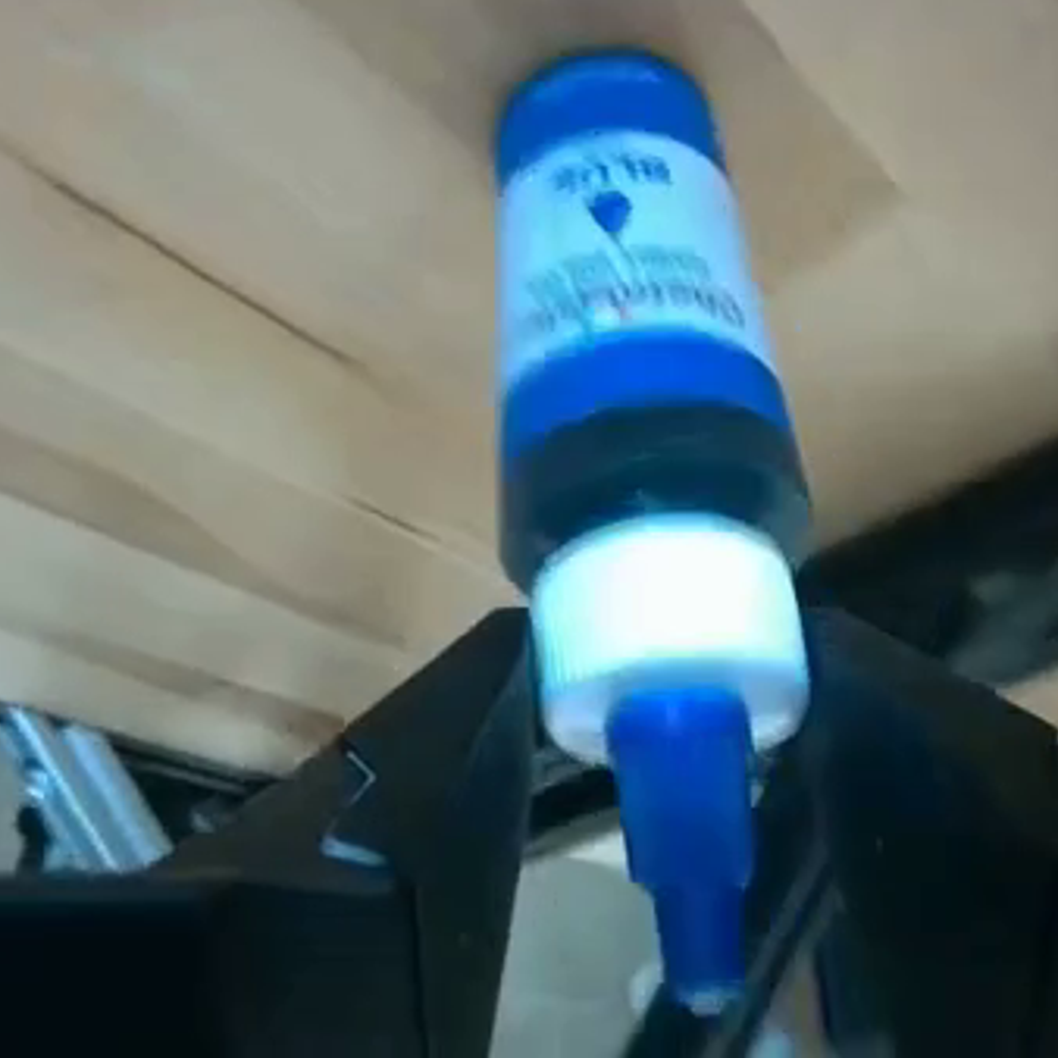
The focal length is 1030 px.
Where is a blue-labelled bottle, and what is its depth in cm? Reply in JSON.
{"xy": [652, 521], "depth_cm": 9.6}
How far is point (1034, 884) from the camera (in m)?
0.063
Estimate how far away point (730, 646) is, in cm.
9.0
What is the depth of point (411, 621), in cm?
27.7
